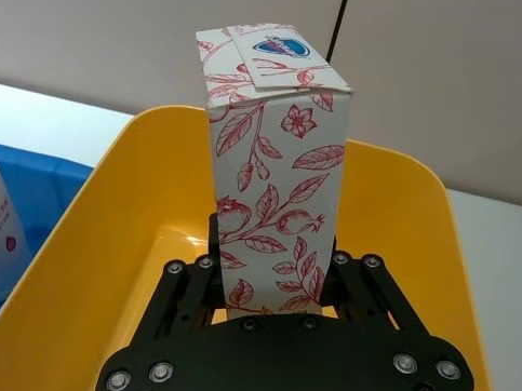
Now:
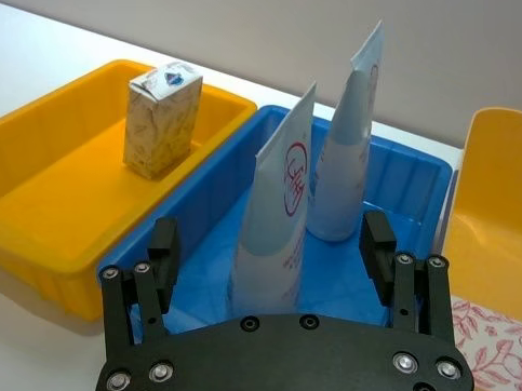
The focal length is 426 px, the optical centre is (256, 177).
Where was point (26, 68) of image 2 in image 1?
out of view
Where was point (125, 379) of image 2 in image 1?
on the gripper
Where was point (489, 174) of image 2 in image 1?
[182, 172]
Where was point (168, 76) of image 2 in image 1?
out of view
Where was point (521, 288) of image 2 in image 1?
hidden
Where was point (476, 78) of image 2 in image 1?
[196, 43]
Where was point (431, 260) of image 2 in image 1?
on the gripper
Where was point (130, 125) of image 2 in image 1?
out of view
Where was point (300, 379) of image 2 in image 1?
on the gripper
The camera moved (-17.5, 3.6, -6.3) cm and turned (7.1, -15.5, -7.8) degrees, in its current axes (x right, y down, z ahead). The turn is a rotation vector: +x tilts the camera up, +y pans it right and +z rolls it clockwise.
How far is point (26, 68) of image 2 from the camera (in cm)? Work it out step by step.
Same point in image 1: out of view, so can't triangulate
Depth ≈ 55.0 cm
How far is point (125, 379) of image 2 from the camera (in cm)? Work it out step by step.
Same point in image 1: it moves with the camera, so can't triangulate
Depth ≈ 10.7 cm
